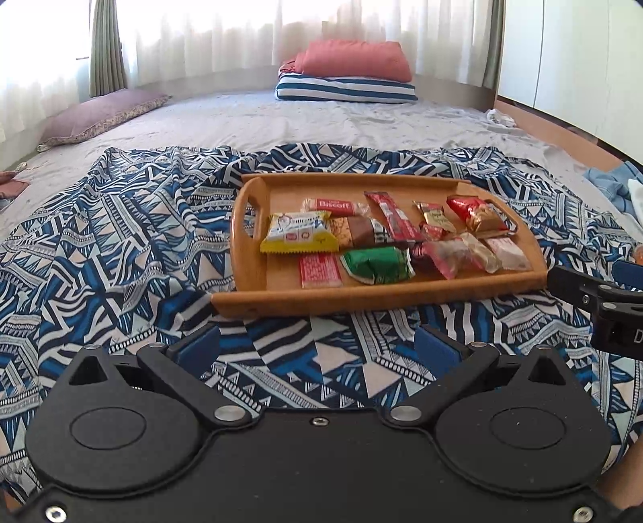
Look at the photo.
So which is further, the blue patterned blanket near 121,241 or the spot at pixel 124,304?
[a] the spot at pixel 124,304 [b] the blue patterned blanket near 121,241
[b]
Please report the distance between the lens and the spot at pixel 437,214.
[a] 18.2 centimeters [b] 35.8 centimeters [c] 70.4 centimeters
[b]
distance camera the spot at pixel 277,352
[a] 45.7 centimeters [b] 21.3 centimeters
[b]
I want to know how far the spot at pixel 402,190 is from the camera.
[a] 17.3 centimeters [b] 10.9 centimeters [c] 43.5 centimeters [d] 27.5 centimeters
[c]
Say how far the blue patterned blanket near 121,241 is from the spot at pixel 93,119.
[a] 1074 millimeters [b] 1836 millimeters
[a]
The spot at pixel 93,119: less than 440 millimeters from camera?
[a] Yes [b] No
[b]
